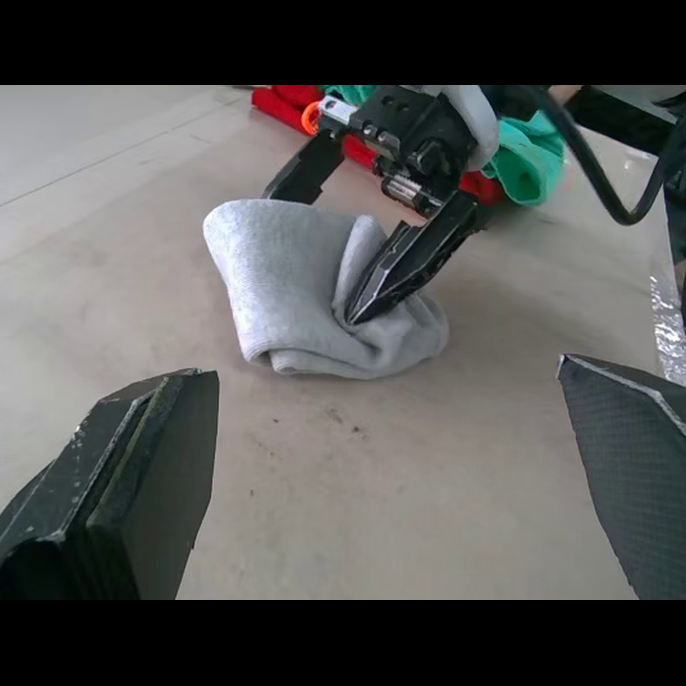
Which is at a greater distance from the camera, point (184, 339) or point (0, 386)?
Point (184, 339)
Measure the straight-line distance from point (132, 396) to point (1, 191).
About 24.0 cm
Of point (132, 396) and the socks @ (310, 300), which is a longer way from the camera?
The socks @ (310, 300)
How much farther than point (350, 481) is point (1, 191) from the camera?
About 6.5 cm
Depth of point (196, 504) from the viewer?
About 8.2 cm
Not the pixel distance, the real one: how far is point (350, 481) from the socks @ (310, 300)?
About 7.8 cm
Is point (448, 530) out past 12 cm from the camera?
Yes
